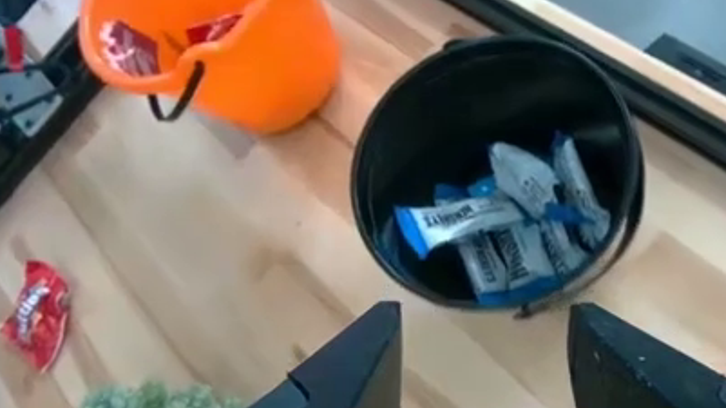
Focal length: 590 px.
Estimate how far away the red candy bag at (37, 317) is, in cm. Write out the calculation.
True size ≈ 7.7 cm
Edges: (23, 355), (56, 272)
Apparent size = √((56 - 23)² + (355 - 272)²) = 89 px
Depth = focal length · true size / apparent size = 590 · 7.7 / 89 = 51.0 cm
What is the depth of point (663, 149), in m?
0.382
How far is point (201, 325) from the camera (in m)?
0.460
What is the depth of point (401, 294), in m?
0.414
